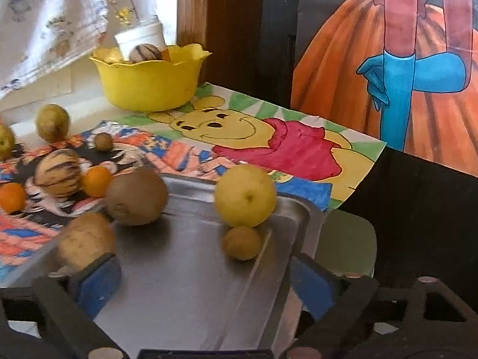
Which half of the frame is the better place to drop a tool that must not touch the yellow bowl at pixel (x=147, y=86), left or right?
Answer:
right
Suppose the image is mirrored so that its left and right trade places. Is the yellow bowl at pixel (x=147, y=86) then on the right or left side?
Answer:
right
